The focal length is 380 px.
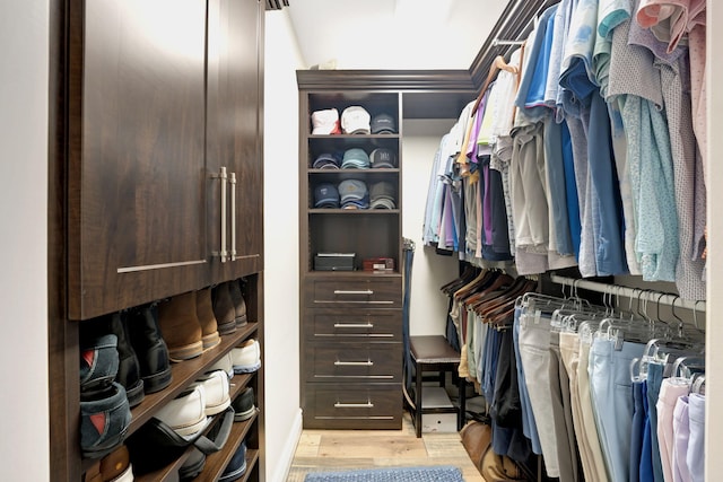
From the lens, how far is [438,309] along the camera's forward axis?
8.96 feet

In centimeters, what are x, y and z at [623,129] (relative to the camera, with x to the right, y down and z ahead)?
(57, -25, 83)

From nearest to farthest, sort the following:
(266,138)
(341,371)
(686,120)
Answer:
(686,120), (266,138), (341,371)

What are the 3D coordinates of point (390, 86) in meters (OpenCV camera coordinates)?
(0.17, -0.93, 2.26)

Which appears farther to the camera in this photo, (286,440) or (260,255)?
(286,440)

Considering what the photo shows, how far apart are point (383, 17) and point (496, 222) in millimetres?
1161

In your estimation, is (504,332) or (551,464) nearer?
(551,464)

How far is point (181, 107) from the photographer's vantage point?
0.73 m

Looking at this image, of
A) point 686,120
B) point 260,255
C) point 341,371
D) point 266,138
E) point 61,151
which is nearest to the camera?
point 61,151

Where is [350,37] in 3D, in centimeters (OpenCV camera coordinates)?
(-6, -111, 206)

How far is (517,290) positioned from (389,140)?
125 centimetres

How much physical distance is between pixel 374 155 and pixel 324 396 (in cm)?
150

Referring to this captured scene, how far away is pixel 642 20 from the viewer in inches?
26.7

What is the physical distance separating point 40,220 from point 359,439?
204cm

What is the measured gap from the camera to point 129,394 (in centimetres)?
65

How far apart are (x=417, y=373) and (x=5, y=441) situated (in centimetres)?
193

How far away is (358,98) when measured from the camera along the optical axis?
2406 mm

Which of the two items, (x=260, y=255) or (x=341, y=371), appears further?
(x=341, y=371)

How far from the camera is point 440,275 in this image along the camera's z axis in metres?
2.74

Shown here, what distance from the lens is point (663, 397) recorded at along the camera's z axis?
733mm

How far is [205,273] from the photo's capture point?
0.84m

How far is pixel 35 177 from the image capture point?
0.45 metres

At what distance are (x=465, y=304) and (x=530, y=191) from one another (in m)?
0.98
